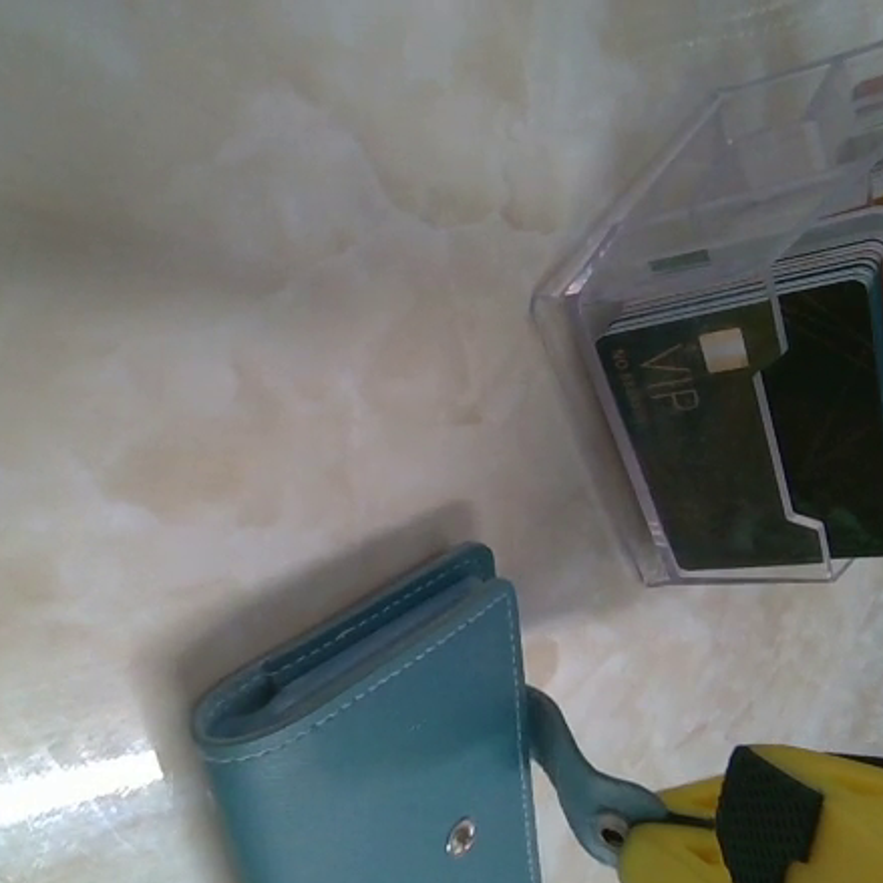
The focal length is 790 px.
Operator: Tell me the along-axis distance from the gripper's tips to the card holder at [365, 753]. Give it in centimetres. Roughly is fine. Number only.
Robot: 4
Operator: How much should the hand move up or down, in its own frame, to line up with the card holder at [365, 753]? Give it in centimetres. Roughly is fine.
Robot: 4 down
